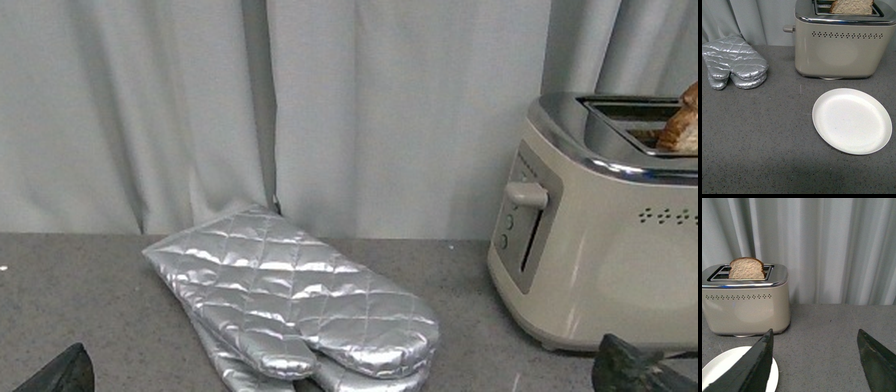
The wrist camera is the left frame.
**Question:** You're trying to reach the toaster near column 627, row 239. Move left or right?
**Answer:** right

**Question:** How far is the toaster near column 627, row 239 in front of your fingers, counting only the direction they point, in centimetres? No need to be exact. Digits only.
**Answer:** 31

